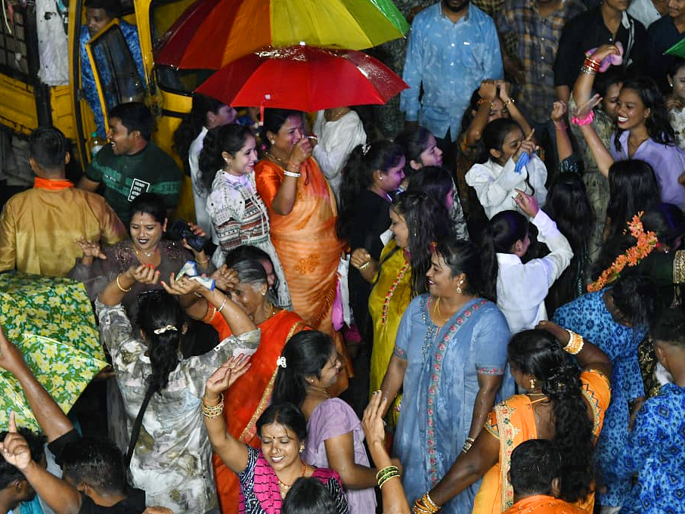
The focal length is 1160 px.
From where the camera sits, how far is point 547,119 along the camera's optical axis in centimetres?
804

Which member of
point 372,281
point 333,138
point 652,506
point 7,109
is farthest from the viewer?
point 7,109

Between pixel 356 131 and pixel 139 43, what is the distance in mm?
1800

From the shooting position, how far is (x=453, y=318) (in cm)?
510

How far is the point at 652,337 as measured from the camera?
4.92 meters

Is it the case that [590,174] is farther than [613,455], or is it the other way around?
[590,174]

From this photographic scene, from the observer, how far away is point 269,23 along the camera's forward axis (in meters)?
6.67

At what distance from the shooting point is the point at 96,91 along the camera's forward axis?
26.9 feet

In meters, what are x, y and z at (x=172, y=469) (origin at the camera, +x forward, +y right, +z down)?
(4.89, -0.72, 0.90)

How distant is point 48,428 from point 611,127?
12.9 feet

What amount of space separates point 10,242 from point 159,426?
154 centimetres

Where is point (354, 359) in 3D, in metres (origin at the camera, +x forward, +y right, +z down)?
(7.40, 0.08, 0.65)

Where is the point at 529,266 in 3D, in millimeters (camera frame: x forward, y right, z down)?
(5563, 895, 45)

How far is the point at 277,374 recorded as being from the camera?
499 cm

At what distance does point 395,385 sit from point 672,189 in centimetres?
228

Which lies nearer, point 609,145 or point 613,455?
point 613,455

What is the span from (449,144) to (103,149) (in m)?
2.52

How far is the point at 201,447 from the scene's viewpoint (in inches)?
195

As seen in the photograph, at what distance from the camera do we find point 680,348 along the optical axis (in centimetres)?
480

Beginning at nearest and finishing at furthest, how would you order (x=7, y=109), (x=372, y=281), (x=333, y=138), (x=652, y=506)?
(x=652, y=506) → (x=372, y=281) → (x=333, y=138) → (x=7, y=109)

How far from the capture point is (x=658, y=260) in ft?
18.7

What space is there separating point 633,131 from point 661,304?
1.82 meters
